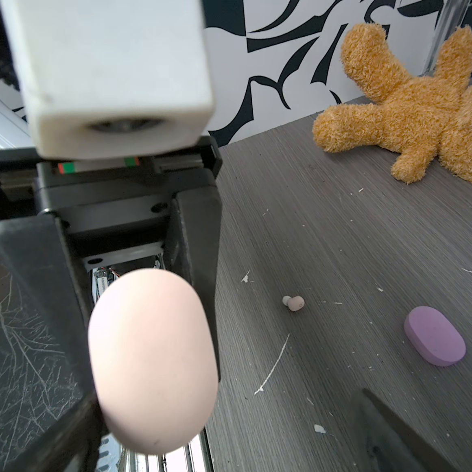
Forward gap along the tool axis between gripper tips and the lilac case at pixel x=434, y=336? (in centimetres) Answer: 15.6
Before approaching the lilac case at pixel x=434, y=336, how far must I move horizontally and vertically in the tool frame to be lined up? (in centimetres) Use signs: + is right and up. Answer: (22.2, -12.4)
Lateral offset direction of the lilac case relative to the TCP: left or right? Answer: right
